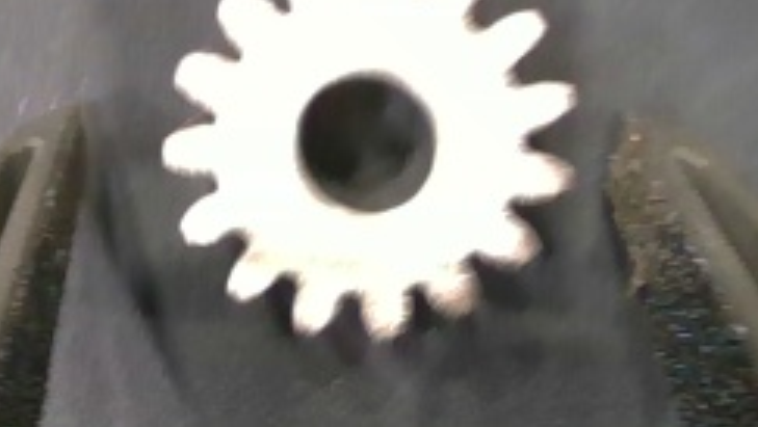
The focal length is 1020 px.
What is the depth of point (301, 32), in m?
0.108
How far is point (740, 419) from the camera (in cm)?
8.9
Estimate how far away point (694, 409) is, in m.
0.099
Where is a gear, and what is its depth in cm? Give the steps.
Position in the image: (375, 38)
Edges: (183, 129), (526, 142)
Size in the image = √((526 - 183)² + (142 - 129)²) = 343 px
Physical size ≈ 3.7 cm
Depth = focal length × physical size / size in the image = 1020 × 3.7 / 343 = 11.0 cm
